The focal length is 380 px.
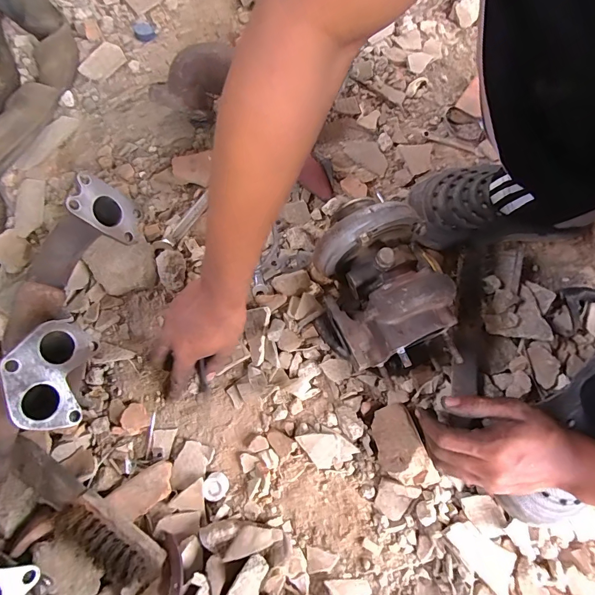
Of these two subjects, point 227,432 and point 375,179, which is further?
point 375,179

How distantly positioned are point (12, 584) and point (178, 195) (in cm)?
46.9

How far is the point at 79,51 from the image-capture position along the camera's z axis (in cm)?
62.8

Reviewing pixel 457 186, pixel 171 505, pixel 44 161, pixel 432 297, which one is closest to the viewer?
pixel 432 297

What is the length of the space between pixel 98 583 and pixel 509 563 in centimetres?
45.1

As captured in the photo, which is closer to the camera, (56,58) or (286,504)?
(286,504)

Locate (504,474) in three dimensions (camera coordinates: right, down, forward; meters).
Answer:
(0.187, 0.160, 0.344)

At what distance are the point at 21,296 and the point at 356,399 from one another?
0.410 metres

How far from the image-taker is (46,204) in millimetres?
545

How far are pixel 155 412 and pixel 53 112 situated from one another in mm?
481

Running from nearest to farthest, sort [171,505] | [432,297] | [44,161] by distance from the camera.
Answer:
[432,297], [171,505], [44,161]

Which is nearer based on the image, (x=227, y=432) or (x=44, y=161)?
(x=227, y=432)

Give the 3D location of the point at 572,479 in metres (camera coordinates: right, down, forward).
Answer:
(0.251, 0.167, 0.348)

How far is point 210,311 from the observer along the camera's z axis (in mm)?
414

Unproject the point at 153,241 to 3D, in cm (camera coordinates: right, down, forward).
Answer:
(-20.1, -7.8, 53.2)

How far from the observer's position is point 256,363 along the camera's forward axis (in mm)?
488

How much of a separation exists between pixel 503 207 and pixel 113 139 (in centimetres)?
55.6

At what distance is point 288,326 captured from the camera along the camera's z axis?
1.663 ft

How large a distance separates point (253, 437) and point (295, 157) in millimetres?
338

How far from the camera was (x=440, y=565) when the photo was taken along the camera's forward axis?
1.432 feet

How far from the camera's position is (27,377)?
14.36 inches

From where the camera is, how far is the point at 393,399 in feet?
1.604

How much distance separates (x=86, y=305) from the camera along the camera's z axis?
0.507m
